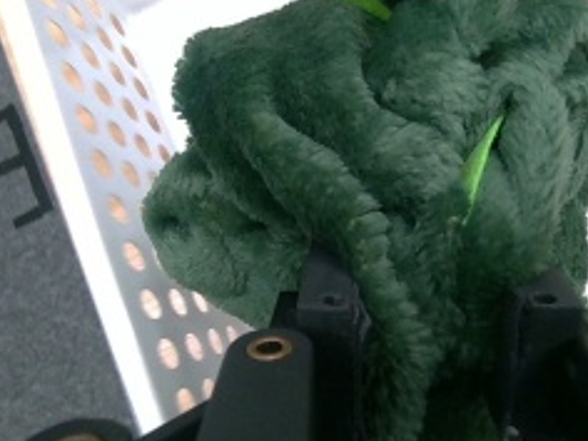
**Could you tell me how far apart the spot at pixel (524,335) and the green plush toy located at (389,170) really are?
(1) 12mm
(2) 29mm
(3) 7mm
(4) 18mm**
2

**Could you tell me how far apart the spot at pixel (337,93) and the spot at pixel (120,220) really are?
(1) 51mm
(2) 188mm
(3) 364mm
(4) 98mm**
4

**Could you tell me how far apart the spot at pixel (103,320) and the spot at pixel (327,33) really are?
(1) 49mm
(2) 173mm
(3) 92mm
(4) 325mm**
3

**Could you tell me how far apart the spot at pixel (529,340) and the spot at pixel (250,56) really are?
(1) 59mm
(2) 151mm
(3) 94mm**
1

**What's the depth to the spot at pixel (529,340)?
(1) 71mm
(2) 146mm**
1

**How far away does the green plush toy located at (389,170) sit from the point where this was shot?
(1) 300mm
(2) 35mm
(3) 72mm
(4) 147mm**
3

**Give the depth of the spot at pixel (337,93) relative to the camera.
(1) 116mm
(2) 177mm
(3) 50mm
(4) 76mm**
4

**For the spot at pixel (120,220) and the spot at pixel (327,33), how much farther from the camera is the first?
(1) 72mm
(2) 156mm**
1

